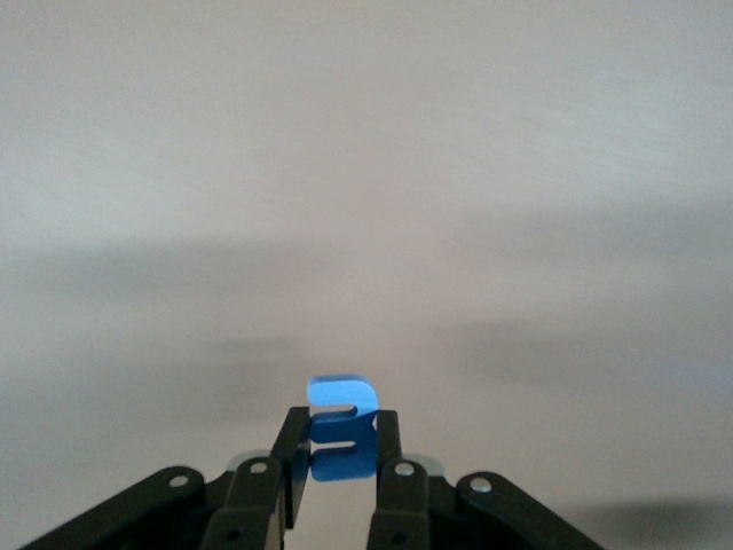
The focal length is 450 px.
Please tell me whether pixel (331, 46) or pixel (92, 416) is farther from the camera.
Pixel (92, 416)
